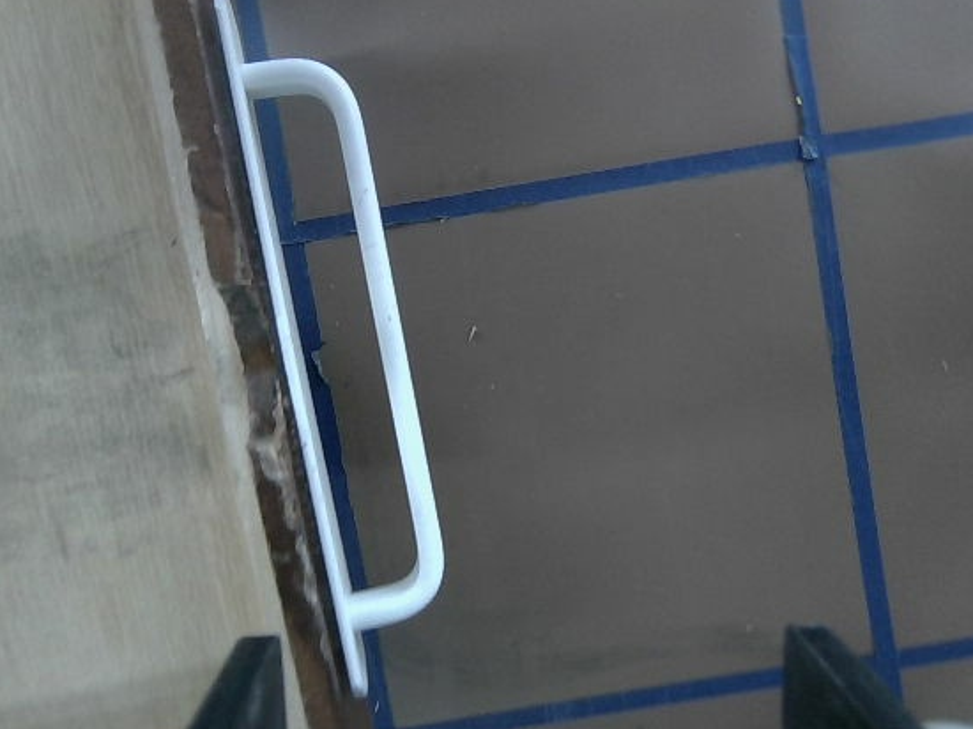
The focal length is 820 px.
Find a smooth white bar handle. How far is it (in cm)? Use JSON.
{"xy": [383, 604], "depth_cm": 24.7}
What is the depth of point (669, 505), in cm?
37.9
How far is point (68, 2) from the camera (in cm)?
31.4
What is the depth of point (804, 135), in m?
0.37
